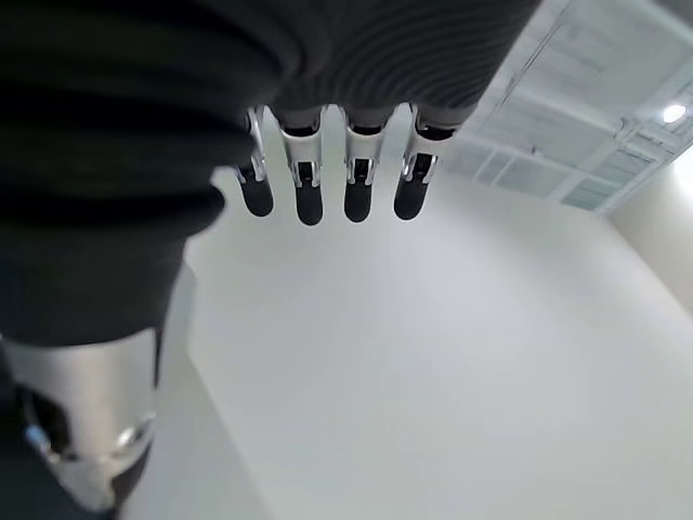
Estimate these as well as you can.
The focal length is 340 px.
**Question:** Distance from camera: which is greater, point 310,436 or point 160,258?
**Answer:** Point 310,436

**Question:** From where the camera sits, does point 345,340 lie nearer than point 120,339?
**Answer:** No

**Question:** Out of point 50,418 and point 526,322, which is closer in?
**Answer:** Point 50,418

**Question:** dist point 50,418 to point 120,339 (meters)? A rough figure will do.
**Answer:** 0.02 meters

